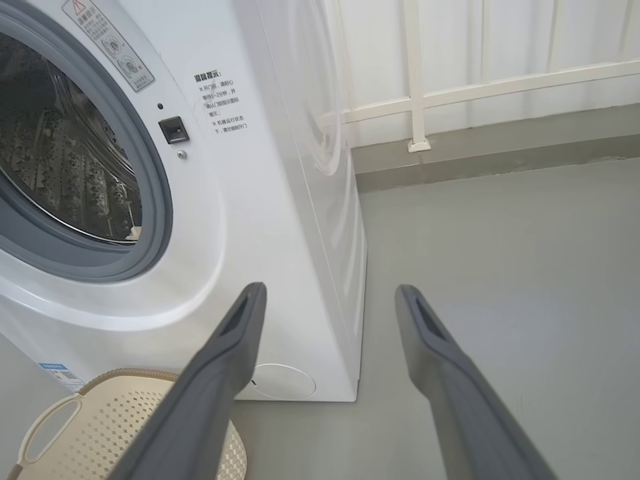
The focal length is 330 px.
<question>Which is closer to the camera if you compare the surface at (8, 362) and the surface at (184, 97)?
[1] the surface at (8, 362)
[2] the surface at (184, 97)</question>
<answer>2</answer>
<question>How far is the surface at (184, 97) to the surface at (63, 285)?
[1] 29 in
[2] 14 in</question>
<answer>2</answer>
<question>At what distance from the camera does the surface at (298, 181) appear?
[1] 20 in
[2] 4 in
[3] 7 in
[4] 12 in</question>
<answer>4</answer>
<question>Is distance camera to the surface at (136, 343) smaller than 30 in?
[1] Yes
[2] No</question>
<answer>1</answer>
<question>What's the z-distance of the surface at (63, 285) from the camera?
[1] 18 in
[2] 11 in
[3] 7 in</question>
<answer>1</answer>
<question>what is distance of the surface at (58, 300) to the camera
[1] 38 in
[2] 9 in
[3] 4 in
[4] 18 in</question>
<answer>4</answer>
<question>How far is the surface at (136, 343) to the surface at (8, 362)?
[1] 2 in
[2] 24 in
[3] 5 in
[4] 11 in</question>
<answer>2</answer>
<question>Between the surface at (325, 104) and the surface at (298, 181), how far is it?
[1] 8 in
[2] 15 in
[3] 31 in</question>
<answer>1</answer>
